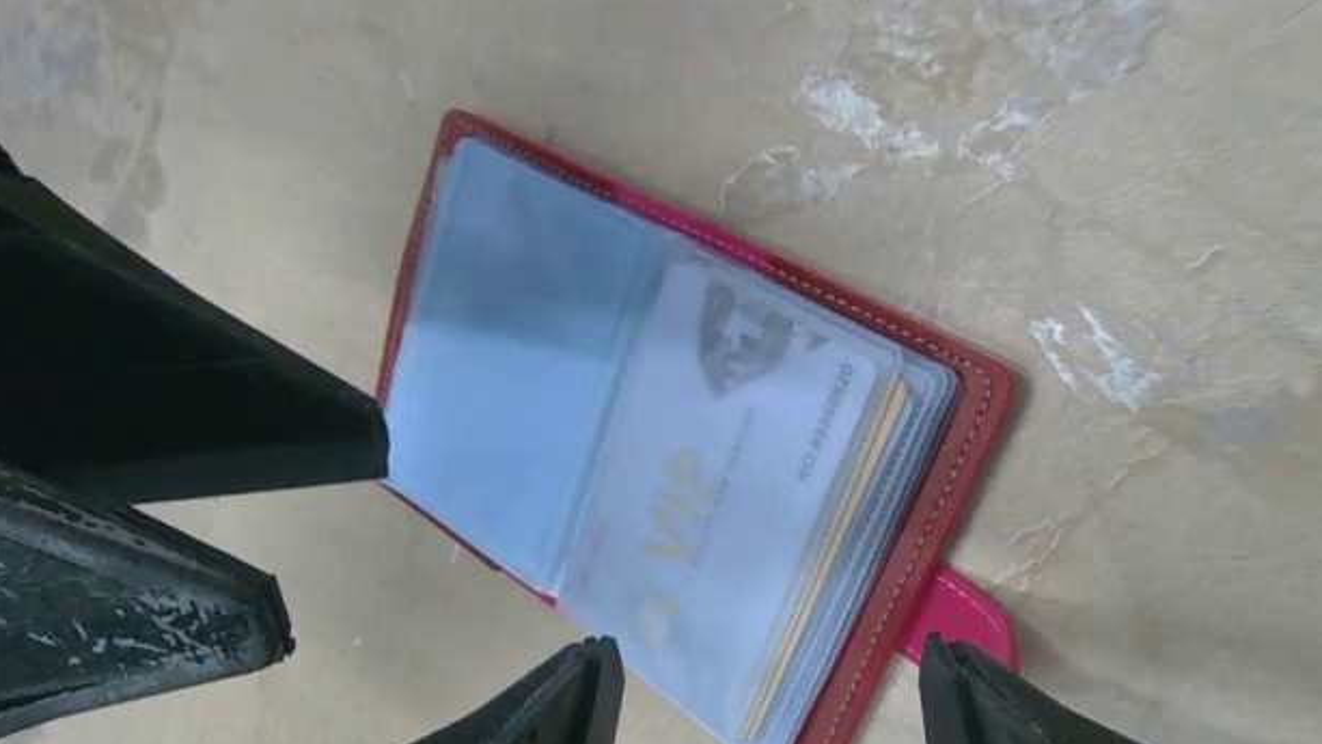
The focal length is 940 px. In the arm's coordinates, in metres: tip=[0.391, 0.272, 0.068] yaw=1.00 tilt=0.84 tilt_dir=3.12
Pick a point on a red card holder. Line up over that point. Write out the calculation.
Red card holder: pixel (921, 594)
Spot straight below the gripper: (879, 566)
Offset right in the image ~ 0.007 m
Offset up in the image ~ -0.006 m
Image right, in the arm's axes = (cos(yaw), sin(yaw)) = (cos(1.00), sin(1.00)) = (0.540, 0.841)
Image up, in the arm's axes = (-sin(yaw), cos(yaw)) = (-0.841, 0.540)
Move = offset right * image right + offset up * image up = 0.007 * (0.540, 0.841) + (-0.006) * (-0.841, 0.540) = (0.009, 0.003) m
Goal = tip + move = (0.391, 0.272) + (0.009, 0.003) = (0.400, 0.275) m
Length of the move = sqrt(0.009**2 + 0.003**2) = 0.009 m
Lined up before moving (within 0.02 m)? 0.009 < 0.02, so yes
